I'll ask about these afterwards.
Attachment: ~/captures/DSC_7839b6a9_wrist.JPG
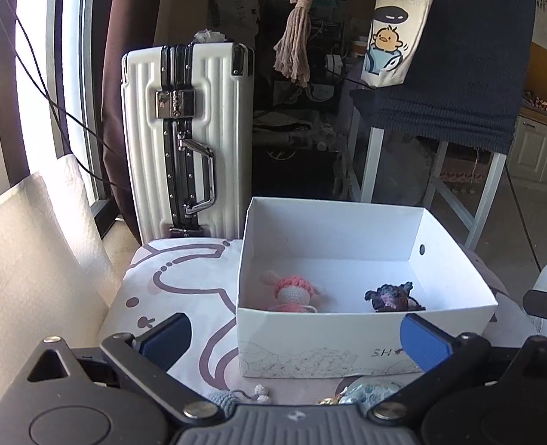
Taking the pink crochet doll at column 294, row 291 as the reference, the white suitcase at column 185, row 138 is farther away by 10.6cm.
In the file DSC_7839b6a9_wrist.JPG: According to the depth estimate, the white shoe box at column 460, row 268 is 40.2cm from the camera.
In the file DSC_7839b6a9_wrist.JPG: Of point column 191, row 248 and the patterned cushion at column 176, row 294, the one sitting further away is point column 191, row 248.
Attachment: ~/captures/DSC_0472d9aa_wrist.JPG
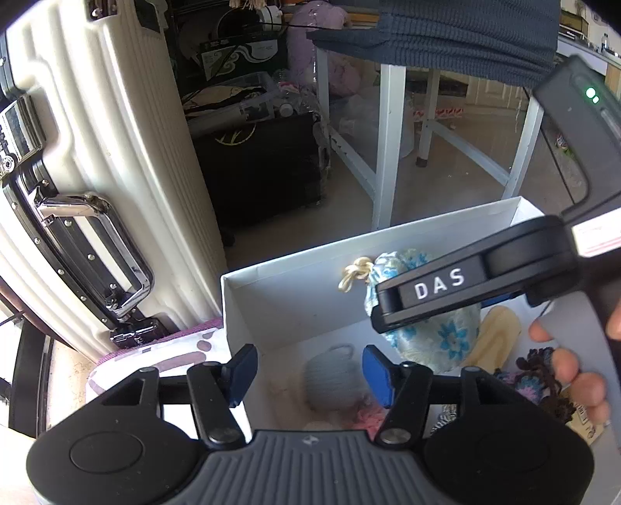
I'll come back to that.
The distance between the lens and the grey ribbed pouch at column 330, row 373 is 23.7cm.
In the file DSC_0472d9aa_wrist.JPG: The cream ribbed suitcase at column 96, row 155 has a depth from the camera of 15.3cm.
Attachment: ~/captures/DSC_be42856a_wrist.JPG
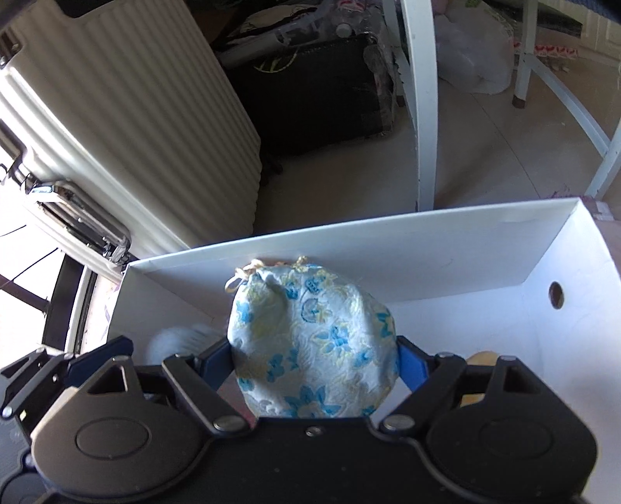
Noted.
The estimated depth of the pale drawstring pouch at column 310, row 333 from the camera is 12.0cm.
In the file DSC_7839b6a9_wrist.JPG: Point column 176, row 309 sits 45.8cm from the camera.
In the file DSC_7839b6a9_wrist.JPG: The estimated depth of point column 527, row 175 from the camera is 152.2cm.
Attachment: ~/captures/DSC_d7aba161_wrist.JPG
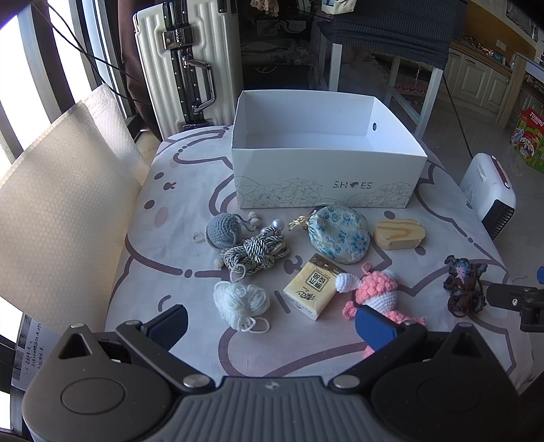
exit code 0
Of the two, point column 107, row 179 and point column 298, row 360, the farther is point column 107, row 179.
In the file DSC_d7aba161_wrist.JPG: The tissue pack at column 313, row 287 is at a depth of 30.7cm.
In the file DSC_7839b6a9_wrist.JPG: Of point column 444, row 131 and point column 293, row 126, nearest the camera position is point column 444, row 131.
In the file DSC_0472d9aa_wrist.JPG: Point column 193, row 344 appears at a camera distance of 27.5cm.
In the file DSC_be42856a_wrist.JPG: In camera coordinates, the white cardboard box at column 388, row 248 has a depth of 15.8cm.
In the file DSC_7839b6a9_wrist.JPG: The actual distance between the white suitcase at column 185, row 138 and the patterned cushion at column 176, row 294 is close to 26.3cm.
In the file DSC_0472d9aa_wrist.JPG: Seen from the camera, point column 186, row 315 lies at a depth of 30.6cm.
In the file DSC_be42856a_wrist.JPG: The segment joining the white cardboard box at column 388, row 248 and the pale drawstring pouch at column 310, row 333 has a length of 6.9cm.
